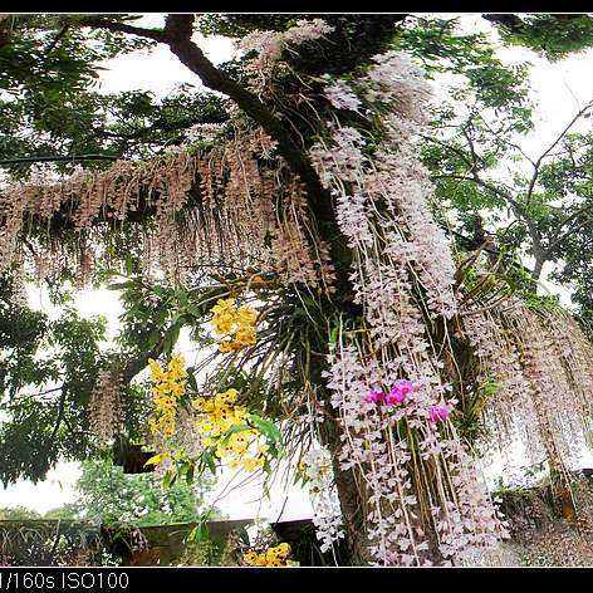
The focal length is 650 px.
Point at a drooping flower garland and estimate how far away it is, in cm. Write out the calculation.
Position in the image: (397, 332)
Endpoints: (378, 57), (424, 562)
Apparent size = √((424 − 378)² + (562 − 57)²) = 507 px
Physical size ≈ 165.0 cm
Depth = focal length × physical size / apparent size = 650 × 165.0 / 507 = 211.5 cm
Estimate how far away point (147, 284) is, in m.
2.52
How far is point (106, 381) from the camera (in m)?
2.54
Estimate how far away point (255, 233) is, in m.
2.56
